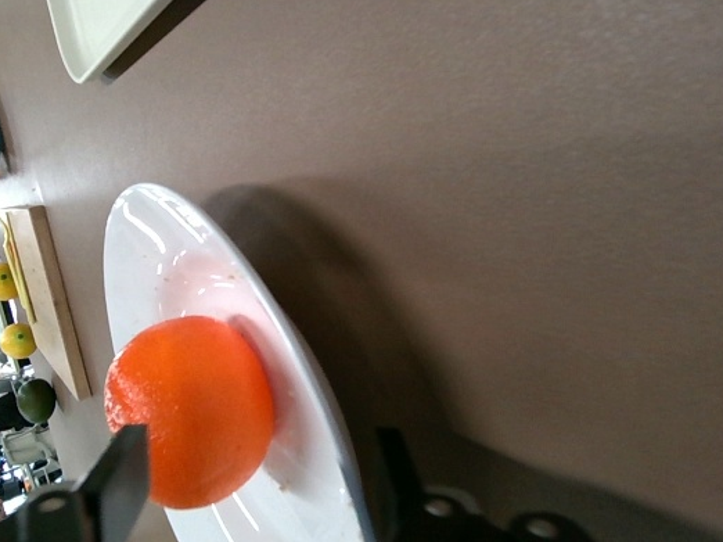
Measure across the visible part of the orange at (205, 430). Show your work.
Actual span ≈ 7.0 cm
Edges: (147, 329), (238, 487)
Apparent span = √((238 - 147)² + (487 - 329)²) = 182 px
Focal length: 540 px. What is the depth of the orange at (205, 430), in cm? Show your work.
Distance from the camera = focal length · actual span / apparent span = 540 · 7.0 / 182 = 20.8 cm
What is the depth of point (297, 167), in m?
0.174
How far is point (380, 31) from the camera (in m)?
0.132
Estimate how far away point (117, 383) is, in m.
0.206
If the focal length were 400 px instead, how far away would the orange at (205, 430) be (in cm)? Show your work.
Distance from the camera = focal length · actual span / apparent span = 400 · 7.0 / 182 = 15.4 cm
